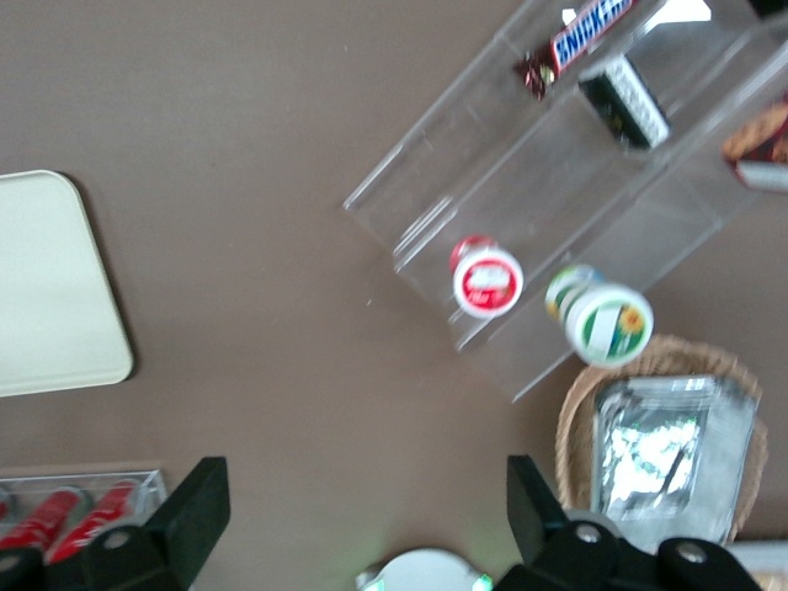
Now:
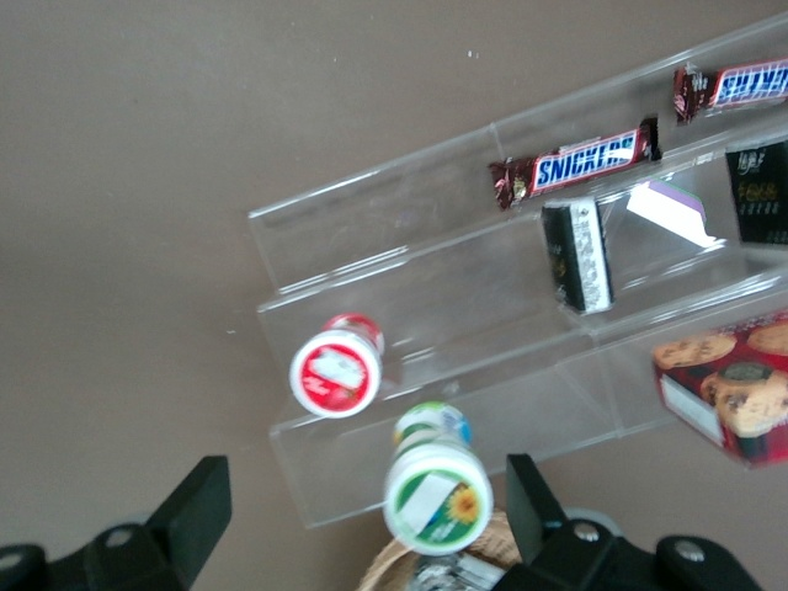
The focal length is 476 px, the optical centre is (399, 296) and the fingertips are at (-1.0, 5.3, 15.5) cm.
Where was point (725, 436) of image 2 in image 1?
out of view
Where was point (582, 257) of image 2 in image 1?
[632, 106]
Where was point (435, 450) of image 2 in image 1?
[592, 294]
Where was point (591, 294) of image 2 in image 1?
[651, 131]
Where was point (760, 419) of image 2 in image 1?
out of view
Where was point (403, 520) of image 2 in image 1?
[593, 349]
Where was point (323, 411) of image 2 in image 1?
[491, 313]
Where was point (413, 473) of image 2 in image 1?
[585, 316]
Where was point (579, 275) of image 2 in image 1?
[634, 121]
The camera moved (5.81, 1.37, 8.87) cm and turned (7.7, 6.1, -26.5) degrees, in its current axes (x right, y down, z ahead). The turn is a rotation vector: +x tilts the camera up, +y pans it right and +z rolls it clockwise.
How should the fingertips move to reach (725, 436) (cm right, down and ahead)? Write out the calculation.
Match in image 1: out of view, so can't triangulate
Depth: about 24.1 cm
Right of the camera: about 16.7 cm
Down from the camera: about 7.2 cm
Offset = (right, down, depth) - fingertips = (16.7, 7.2, 24.1) - (-1.0, 5.3, 15.5) = (17.7, 1.9, 8.6) cm
Between the fingers? no
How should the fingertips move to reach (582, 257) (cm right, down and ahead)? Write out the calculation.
Match in image 1: (632, 106)
Lens distortion: small, but the shift is too small to rely on once the turn is undone
Depth: about 31.1 cm
Right of the camera = (x - centre x) * depth / focal length = (582 - 399) * 31.1 / 476 = 12.0 cm
Down from the camera = (y - centre y) * depth / focal length = (257 - 296) * 31.1 / 476 = -2.5 cm
Offset = (right, down, depth) - fingertips = (12.0, -2.5, 31.1) - (-1.0, 5.3, 15.5) = (13.0, -7.8, 15.6) cm
Between the fingers? no
